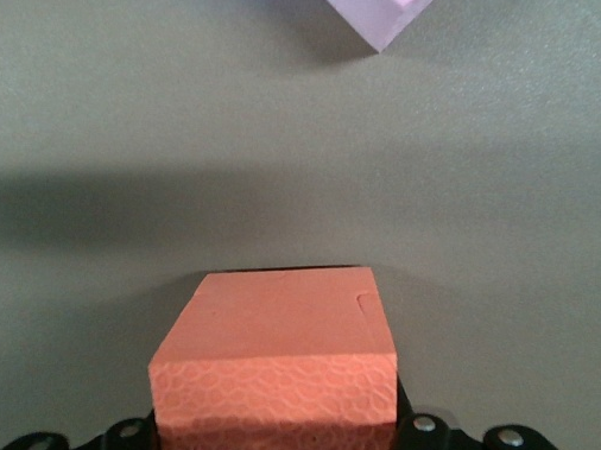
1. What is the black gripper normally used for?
Grasping and holding objects.
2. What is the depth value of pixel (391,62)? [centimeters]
It's roughly 15.9 centimetres from the lens.
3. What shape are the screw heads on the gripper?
Round.
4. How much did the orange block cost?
Can't tell from the photo.
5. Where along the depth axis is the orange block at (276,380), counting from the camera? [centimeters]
Its depth is about 11.1 centimetres.
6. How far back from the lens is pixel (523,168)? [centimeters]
It's roughly 16.4 centimetres from the lens.
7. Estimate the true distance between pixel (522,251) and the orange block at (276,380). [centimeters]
approx 11.1 centimetres
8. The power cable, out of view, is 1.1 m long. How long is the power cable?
The power cable is 1.1 m long.
